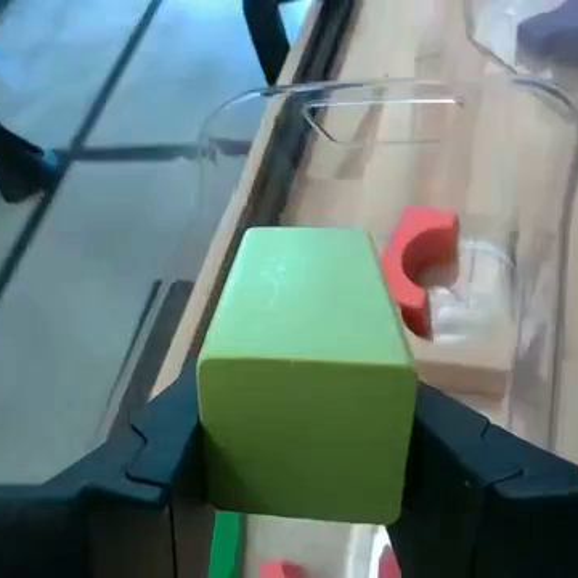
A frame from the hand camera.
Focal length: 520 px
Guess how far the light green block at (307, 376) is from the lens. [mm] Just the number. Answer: 71
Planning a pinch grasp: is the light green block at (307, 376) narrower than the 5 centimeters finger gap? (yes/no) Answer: yes
